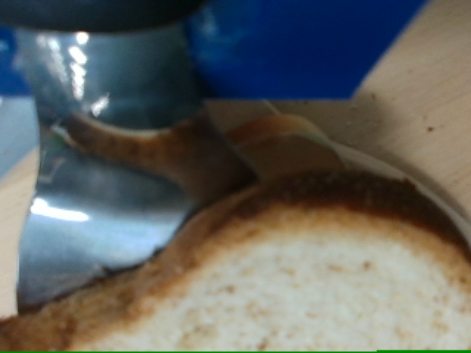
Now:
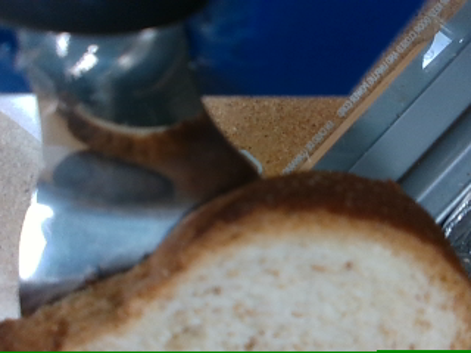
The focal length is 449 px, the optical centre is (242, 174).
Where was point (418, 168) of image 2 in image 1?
out of view
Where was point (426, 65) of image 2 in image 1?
out of view
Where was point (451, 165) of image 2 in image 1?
out of view
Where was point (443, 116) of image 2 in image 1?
out of view
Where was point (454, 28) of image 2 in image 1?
out of view
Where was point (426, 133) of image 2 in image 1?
out of view
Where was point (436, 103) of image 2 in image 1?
out of view
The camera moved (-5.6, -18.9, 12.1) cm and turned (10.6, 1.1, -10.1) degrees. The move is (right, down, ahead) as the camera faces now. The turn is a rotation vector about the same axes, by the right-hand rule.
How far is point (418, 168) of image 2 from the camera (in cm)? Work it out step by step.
Same point in image 1: out of view, so can't triangulate
Estimated depth ~ 14.4 cm
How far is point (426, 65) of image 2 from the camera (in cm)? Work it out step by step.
Same point in image 1: out of view, so can't triangulate
Estimated depth ~ 14.4 cm
